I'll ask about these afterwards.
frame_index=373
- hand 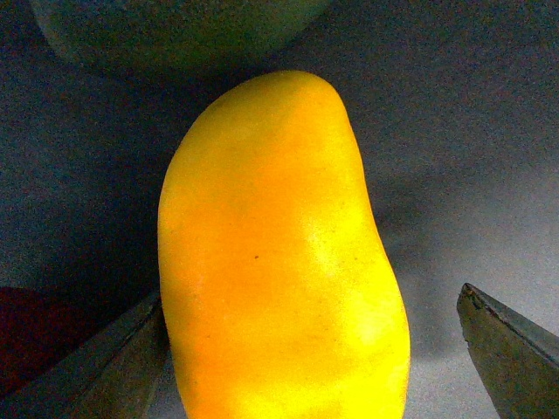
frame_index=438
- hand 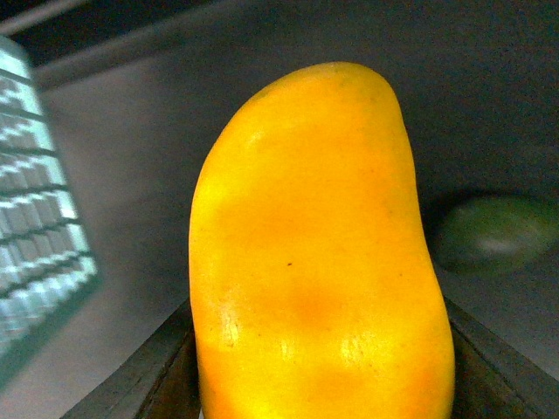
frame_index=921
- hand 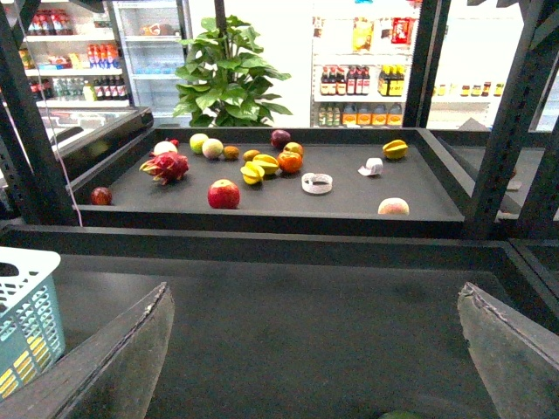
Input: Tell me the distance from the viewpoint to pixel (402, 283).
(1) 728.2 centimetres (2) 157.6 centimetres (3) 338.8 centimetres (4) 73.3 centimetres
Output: (4)
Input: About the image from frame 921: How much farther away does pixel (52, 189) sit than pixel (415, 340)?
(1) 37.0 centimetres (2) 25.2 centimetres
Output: (2)
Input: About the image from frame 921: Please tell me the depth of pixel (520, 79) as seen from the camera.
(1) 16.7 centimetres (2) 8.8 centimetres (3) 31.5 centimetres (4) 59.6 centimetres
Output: (4)
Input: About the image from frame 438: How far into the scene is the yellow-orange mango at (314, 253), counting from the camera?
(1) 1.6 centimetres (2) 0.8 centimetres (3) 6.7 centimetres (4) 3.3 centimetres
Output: (3)
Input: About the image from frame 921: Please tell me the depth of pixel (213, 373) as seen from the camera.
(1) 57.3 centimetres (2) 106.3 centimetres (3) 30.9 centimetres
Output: (1)
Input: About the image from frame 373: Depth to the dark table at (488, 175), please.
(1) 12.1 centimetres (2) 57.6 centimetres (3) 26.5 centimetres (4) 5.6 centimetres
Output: (1)
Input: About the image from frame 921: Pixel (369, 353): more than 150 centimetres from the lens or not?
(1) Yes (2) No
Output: (2)
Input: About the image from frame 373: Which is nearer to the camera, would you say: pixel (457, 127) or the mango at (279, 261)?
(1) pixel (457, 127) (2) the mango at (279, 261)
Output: (2)
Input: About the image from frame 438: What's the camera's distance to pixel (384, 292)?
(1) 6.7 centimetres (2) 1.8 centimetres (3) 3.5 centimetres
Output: (1)
